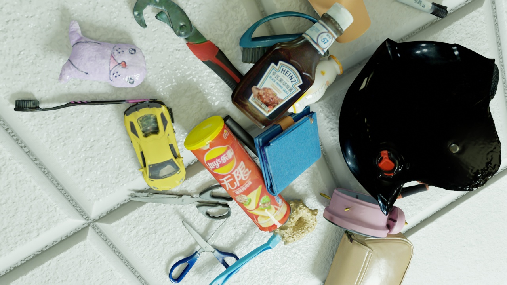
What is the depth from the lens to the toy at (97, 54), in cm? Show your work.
Opposite edges: (69, 55), (146, 71)
Physical size across the view ~ 10.7 cm
Size in pixels = sqrt((146 - 69)**2 + (71 - 55)**2) = 79 px
Focal length ~ 360 px
Distance = focal length * physical size / size in pixels = 360 * 10.7 / 79 = 48.8 cm
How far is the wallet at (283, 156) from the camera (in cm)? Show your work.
Opposite edges: (308, 106), (272, 194)
Physical size across the view ~ 15.6 cm
Size in pixels = sqrt((308 - 272)**2 + (194 - 106)**2) = 95 px
Distance = focal length * physical size / size in pixels = 360 * 15.6 / 95 = 59.1 cm
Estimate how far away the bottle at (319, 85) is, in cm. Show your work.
Opposite edges: (334, 56), (297, 113)
Physical size across the view ~ 10.9 cm
Size in pixels = sqrt((334 - 297)**2 + (113 - 56)**2) = 68 px
Distance = focal length * physical size / size in pixels = 360 * 10.9 / 68 = 57.7 cm
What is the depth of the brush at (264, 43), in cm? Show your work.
Opposite edges: (241, 61), (315, 18)
Physical size across the view ~ 12.7 cm
Size in pixels = sqrt((315 - 241)**2 + (61 - 18)**2) = 86 px
Distance = focal length * physical size / size in pixels = 360 * 12.7 / 86 = 53.2 cm
